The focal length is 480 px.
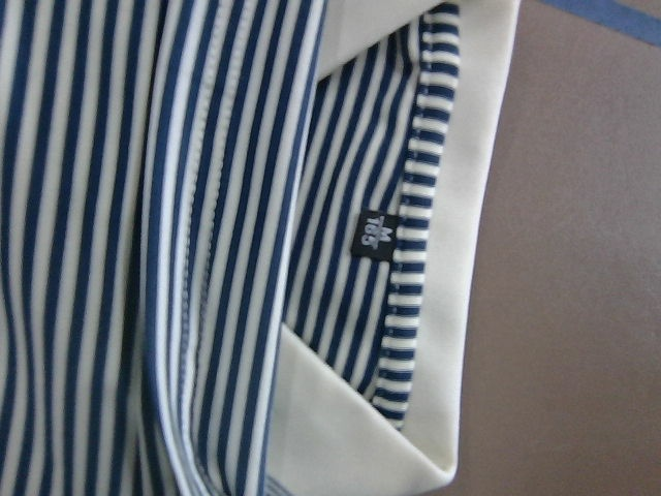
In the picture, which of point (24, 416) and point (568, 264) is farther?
point (568, 264)

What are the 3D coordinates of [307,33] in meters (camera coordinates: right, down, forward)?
(-0.007, -0.057, 0.127)

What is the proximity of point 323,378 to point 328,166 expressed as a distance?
0.063m

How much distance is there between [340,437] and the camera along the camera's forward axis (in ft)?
0.462

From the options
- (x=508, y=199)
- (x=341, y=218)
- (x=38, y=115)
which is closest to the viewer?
(x=38, y=115)

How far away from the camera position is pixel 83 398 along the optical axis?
12.4 cm

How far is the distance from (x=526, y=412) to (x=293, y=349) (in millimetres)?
93

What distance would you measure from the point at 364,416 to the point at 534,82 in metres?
0.125

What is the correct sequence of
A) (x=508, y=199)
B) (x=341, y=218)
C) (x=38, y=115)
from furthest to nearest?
(x=508, y=199)
(x=341, y=218)
(x=38, y=115)

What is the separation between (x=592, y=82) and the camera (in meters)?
0.171

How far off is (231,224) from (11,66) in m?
0.064

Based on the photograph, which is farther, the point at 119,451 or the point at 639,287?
the point at 639,287

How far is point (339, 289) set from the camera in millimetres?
145

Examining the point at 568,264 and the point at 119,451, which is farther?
the point at 568,264

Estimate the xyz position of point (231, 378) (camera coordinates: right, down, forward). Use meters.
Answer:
(-0.027, 0.036, 0.128)

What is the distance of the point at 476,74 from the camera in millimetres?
146

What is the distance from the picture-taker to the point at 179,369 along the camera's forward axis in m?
0.127

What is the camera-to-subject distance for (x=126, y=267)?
0.124 meters

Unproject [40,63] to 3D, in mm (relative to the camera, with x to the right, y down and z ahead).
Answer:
(-71, -45, 116)

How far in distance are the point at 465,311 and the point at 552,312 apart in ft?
0.130

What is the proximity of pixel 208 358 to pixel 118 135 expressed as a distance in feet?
0.205

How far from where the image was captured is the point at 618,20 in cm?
17.3

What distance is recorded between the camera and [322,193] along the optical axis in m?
0.144
